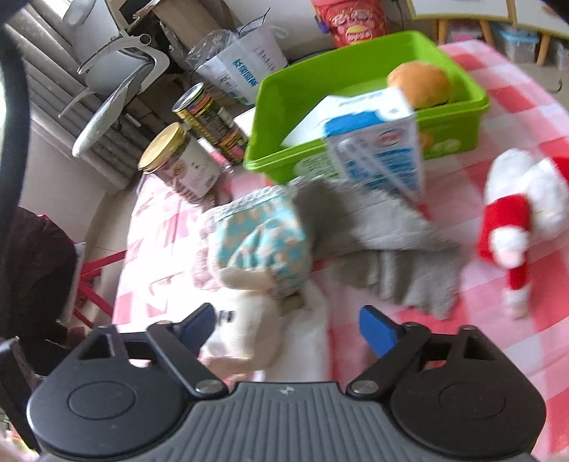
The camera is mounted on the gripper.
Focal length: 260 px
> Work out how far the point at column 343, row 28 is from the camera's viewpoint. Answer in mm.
Around 728 millimetres.
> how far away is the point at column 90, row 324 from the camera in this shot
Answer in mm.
Estimated at 1001 millimetres.
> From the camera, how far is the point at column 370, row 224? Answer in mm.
Maybe 200 millimetres.
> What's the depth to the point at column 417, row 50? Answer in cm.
Approximately 26.6 centimetres.
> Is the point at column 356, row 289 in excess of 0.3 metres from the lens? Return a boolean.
False
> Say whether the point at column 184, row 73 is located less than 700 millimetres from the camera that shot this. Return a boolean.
False
